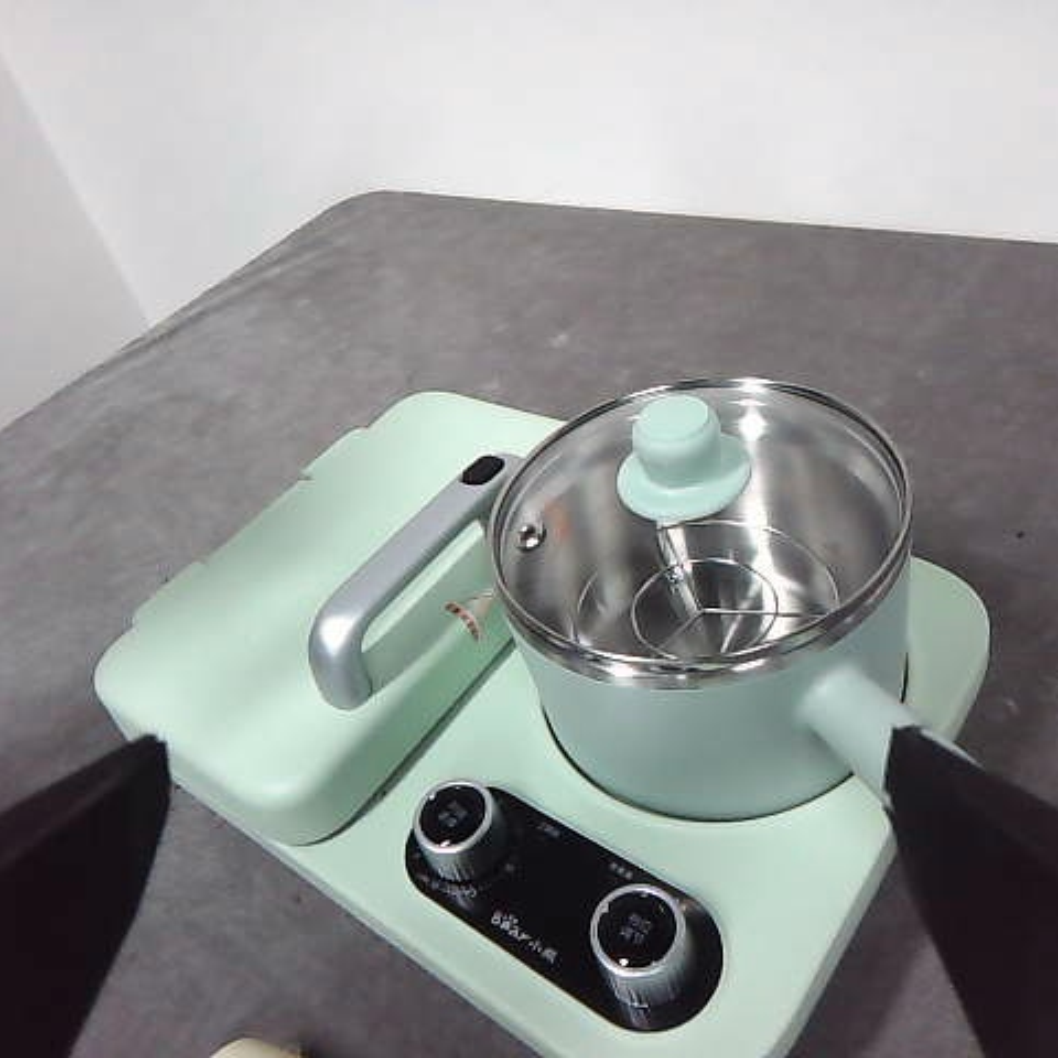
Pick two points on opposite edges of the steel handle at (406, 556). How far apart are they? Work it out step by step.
True size: about 11.5 cm
Edges: (319, 691), (461, 472)
Size in the image = sqrt((461 - 319)^2 + (691 - 472)^2) = 261 px
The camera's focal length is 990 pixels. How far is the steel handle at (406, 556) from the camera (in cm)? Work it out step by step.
Distance from the camera = focal length * true size / size in the image = 990 * 11.5 / 261 = 43.6 cm
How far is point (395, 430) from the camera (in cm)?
56.6
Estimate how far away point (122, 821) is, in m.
0.110
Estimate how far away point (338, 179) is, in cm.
112.3
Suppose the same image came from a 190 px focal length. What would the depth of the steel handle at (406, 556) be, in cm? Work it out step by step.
Distance from the camera = focal length * true size / size in the image = 190 * 11.5 / 261 = 8.4 cm
